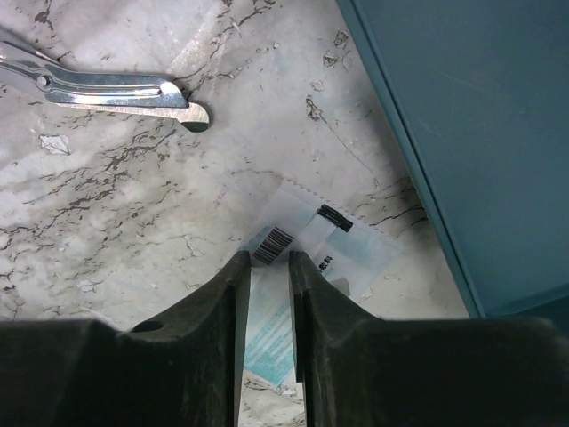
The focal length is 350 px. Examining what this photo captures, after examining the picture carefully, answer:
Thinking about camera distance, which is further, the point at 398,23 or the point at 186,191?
the point at 186,191

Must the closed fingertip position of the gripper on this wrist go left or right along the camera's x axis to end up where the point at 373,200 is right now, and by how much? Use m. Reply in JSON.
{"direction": "right", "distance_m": 0.041}

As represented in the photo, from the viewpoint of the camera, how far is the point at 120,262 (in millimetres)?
156

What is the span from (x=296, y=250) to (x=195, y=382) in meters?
0.090

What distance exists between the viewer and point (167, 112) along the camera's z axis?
122 millimetres

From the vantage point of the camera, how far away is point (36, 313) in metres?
0.173

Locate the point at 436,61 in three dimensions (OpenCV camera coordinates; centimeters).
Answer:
(4.9, -5.0, 11.3)

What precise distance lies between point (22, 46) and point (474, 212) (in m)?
0.173

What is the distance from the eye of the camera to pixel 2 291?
0.167 m

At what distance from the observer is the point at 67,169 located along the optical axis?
13.7 cm

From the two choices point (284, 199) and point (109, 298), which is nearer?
point (284, 199)

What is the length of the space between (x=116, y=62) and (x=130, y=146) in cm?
2.9

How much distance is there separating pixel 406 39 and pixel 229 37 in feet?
0.187

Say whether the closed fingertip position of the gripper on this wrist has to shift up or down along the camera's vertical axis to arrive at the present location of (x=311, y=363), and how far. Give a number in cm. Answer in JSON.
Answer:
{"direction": "down", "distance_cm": 1.7}

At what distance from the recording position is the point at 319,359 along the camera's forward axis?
6.6 centimetres

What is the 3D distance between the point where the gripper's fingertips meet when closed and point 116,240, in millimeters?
67

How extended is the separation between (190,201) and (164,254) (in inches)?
1.19

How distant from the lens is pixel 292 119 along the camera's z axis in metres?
0.125

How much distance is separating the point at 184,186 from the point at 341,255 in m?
0.071

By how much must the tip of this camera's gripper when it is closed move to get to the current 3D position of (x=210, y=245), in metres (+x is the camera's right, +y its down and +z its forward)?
(-0.026, -0.005, 0.001)

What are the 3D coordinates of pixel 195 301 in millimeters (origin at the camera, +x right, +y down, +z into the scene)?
(-24, 22, 91)

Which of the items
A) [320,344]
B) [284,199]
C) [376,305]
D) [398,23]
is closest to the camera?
[320,344]

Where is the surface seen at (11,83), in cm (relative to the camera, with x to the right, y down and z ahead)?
(-9.7, -4.7, 12.2)

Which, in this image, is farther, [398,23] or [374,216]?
[374,216]

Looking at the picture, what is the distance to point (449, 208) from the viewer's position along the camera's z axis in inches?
5.38

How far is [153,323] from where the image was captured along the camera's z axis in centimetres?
7.6

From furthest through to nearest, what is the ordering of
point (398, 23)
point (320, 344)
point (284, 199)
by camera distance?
point (284, 199)
point (398, 23)
point (320, 344)
